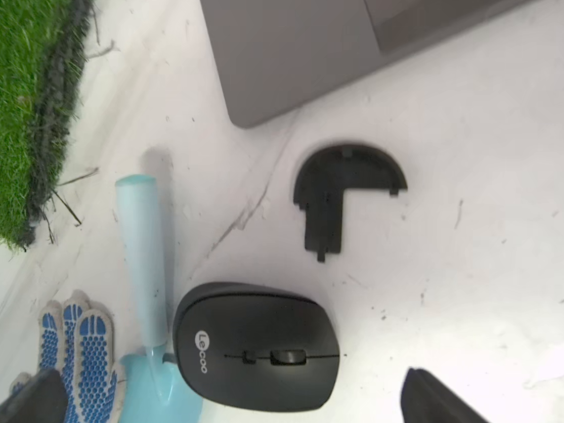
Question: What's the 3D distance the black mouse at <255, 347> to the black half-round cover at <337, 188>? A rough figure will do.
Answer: In the real scene, the black mouse at <255, 347> and the black half-round cover at <337, 188> are separated by 9 cm, point to point.

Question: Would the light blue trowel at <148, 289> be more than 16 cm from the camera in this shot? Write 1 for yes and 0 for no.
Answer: 1

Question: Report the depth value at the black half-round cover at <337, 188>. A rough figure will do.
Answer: In camera coordinates, the black half-round cover at <337, 188> has a depth of 18 cm.

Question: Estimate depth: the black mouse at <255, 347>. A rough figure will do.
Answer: Relative to the camera, the black mouse at <255, 347> sits at a depth of 18 cm.

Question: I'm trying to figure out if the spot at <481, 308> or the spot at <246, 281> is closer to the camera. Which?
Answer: Looking at the spot at <481, 308> and the spot at <246, 281>, what sits nearer the lens is the spot at <481, 308>.

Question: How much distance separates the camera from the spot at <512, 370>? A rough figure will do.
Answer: Looking through the camera, the spot at <512, 370> is about 16 cm away.

